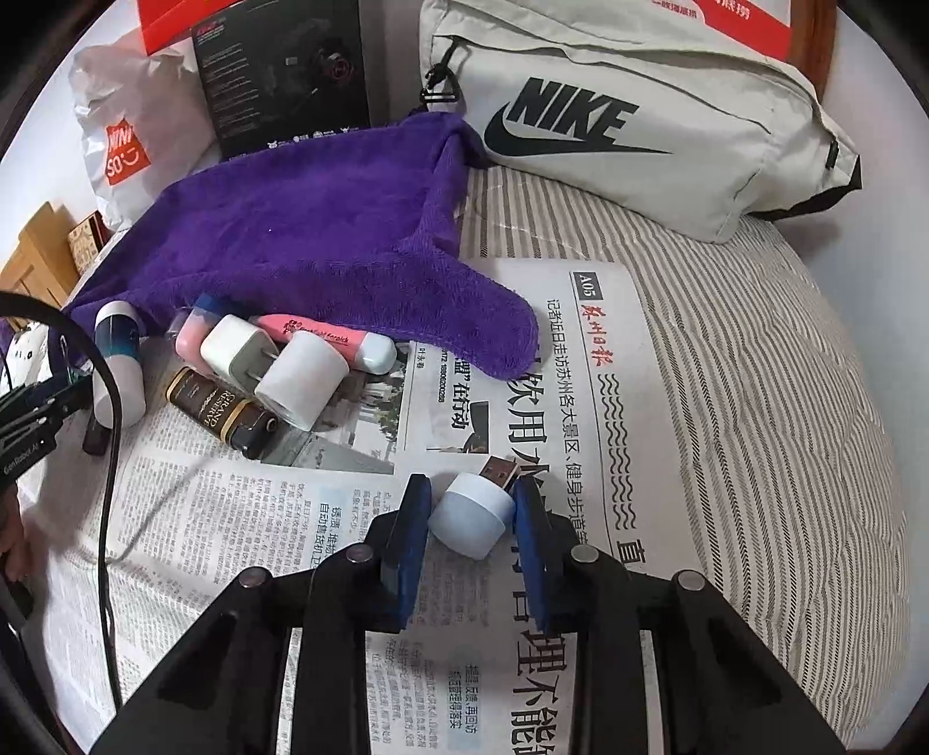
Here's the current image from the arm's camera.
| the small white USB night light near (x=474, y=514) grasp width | 2.3 cm. |
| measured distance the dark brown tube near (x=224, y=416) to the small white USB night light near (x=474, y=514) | 11.7 cm. |
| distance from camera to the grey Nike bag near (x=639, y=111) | 16.2 cm. |
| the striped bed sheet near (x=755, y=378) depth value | 15.7 cm. |
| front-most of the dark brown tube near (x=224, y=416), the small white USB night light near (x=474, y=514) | The small white USB night light. |
